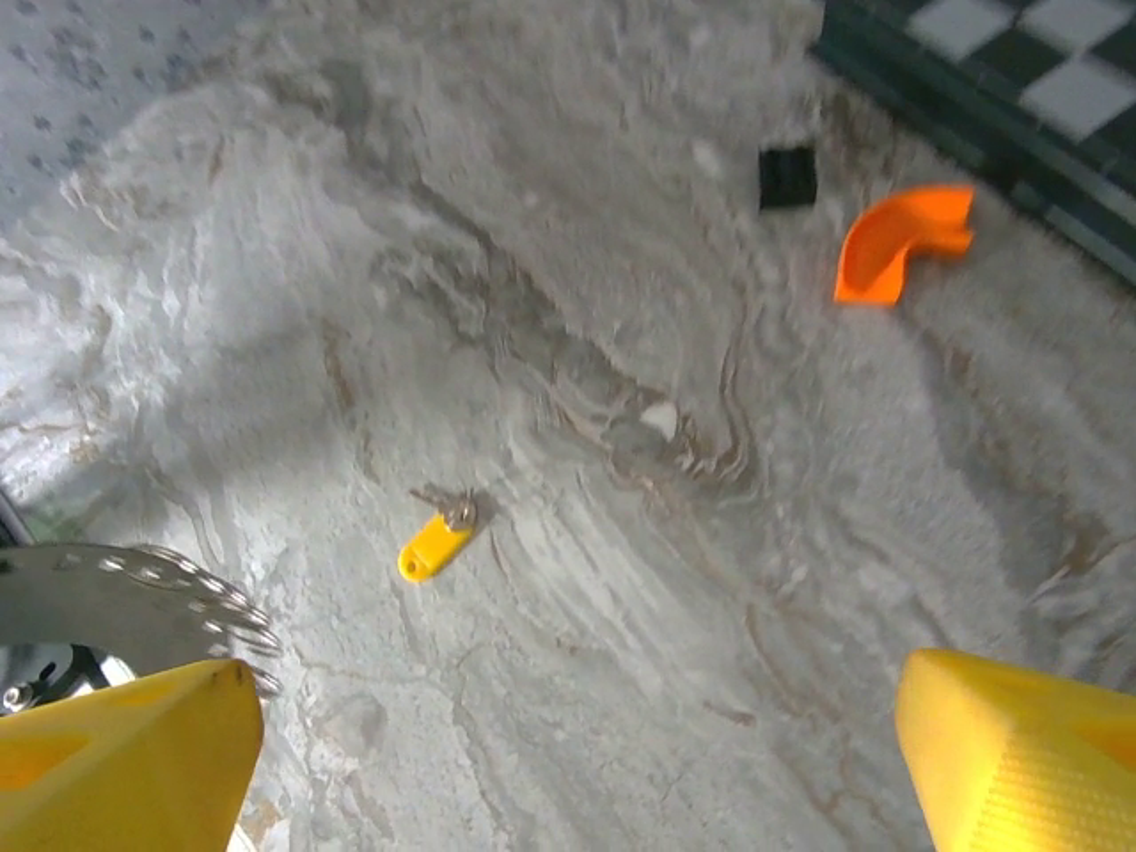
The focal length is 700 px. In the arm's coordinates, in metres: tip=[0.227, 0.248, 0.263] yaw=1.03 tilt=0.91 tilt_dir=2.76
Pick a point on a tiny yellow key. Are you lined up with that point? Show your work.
Tiny yellow key: pixel (448, 531)
Spot straight below the gripper: (688, 741)
Error right in the image ~ -0.117 m
Error up in the image ~ 0.104 m
Image right, in the arm's axes = (cos(yaw), sin(yaw)) = (cos(1.03), sin(1.03)) = (0.515, 0.857)
Image up, in the arm's axes = (-sin(yaw), cos(yaw)) = (-0.857, 0.515)
Move = error right * image right + error up * image up = -0.117 * (0.515, 0.857) + 0.104 * (-0.857, 0.515) = (-0.149, -0.047) m
New position = tip + move = (0.227, 0.248) + (-0.149, -0.047) = (0.078, 0.201) m
Length of the move = sqrt((-0.149)**2 + (-0.047)**2) = 0.156 m
Lined up (within 0.02 m)? 0.156 >= 0.02, so no
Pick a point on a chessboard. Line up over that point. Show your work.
Chessboard: pixel (1019, 87)
Spot straight below the gripper: (688, 741)
Error right in the image ~ 0.202 m
Error up in the image ~ 0.305 m
Image right, in the arm's axes = (cos(yaw), sin(yaw)) = (cos(1.03), sin(1.03)) = (0.515, 0.857)
Image up, in the arm's axes = (-sin(yaw), cos(yaw)) = (-0.857, 0.515)
Move = error right * image right + error up * image up = 0.202 * (0.515, 0.857) + 0.305 * (-0.857, 0.515) = (-0.157, 0.330) m
New position = tip + move = (0.227, 0.248) + (-0.157, 0.330) = (0.070, 0.578) m
Length of the move = sqrt((-0.157)**2 + 0.330**2) = 0.365 m
Lined up already (within 0.02 m)? 0.365 >= 0.02, so no
